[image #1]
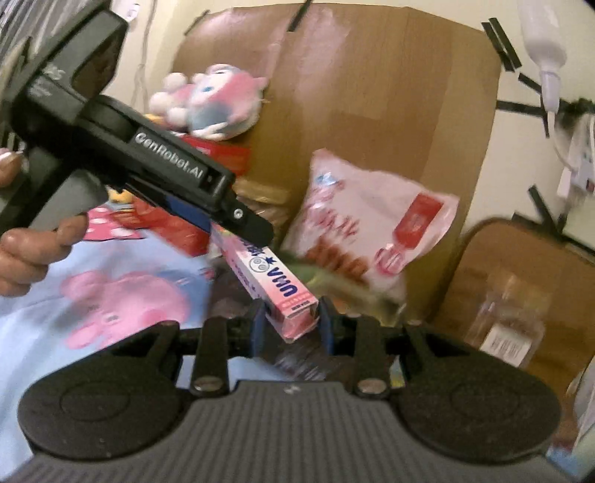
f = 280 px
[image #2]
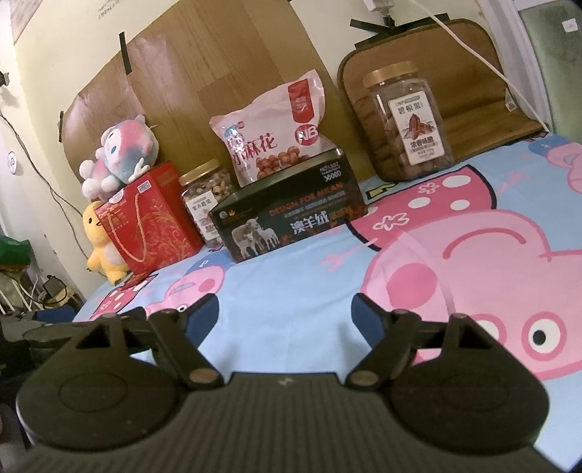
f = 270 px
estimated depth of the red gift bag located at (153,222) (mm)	510
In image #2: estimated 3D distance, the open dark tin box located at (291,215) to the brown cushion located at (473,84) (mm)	461
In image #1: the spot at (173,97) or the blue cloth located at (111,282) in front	blue cloth located at (111,282)
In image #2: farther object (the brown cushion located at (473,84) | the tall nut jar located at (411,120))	brown cushion
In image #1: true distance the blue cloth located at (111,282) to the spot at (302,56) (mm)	490
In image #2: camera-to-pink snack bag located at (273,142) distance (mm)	463
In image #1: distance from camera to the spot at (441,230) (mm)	349
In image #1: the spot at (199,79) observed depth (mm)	464
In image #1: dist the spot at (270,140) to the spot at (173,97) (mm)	210
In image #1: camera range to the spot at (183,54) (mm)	581
